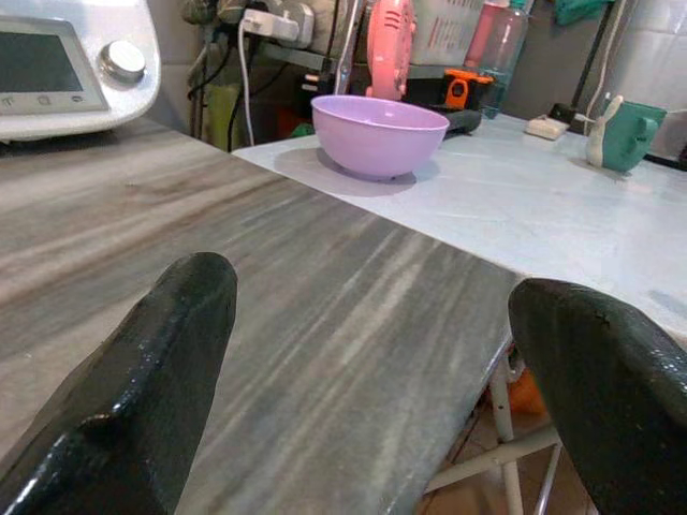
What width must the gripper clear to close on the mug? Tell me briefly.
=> Roughly 8.2 cm.
